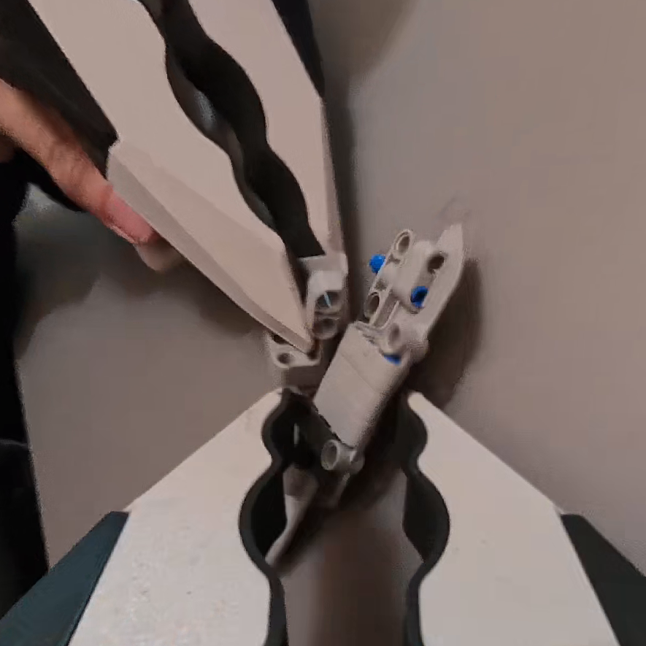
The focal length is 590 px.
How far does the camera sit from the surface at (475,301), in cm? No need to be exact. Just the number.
15

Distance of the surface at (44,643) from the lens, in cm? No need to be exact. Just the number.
7

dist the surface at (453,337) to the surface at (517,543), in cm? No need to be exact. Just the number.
8

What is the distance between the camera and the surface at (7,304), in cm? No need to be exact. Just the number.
34

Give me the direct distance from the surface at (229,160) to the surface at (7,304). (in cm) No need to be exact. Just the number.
24

